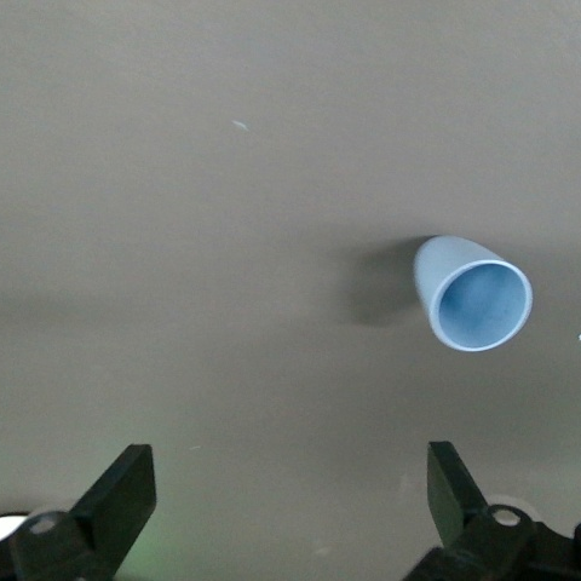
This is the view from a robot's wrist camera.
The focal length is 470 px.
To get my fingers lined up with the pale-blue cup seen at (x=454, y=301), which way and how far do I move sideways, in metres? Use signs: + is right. +0.135
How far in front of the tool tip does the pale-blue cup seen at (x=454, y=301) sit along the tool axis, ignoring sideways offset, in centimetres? 28.2
